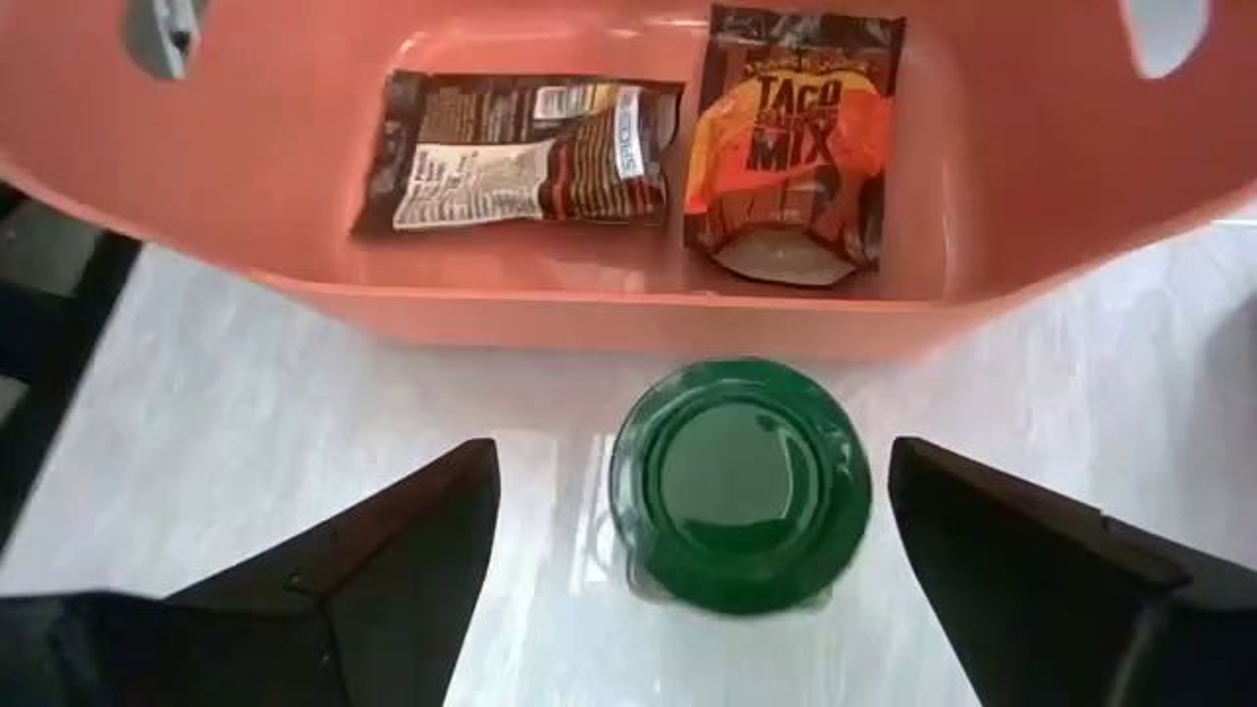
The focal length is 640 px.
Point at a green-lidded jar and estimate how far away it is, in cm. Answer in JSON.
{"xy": [741, 480], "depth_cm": 10.4}
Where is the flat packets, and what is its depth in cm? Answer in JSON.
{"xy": [796, 134], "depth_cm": 23.7}
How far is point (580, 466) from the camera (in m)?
0.21
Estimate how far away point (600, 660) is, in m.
0.20
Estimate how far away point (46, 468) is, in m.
0.23
